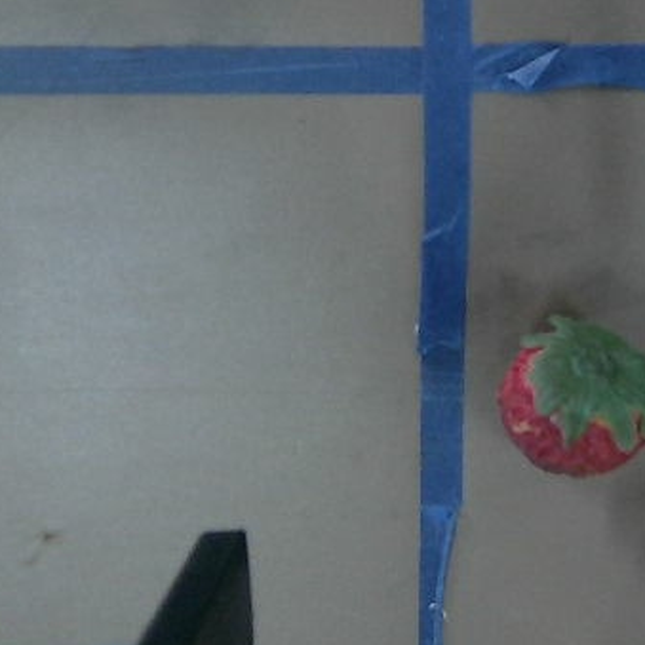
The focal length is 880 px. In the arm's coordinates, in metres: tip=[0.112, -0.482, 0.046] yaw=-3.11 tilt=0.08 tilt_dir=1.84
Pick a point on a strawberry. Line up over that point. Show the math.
Strawberry: at (577, 396)
Going straight down, the gripper lands at: (496, 440)
Gap right in the image: about 0.015 m
Gap up in the image: about 0.021 m
Image right, in the arm's axes = (cos(yaw), sin(yaw)) = (cos(-3.11), sin(-3.11)) = (-1.000, -0.032)
Image up, in the arm's axes = (-sin(yaw), cos(yaw)) = (0.032, -1.000)
Move = gap right * image right + gap up * image up = 0.015 * (-1.000, -0.032) + 0.021 * (0.032, -1.000) = (-0.014, -0.021) m
Goal = tip + move = (0.112, -0.482) + (-0.014, -0.021) = (0.098, -0.503) m
Length of the move = sqrt((-0.014)^2 + (-0.021)^2) = 0.025 m
Lined up to begin with (within 0.02 m)? 0.025 >= 0.02, so no
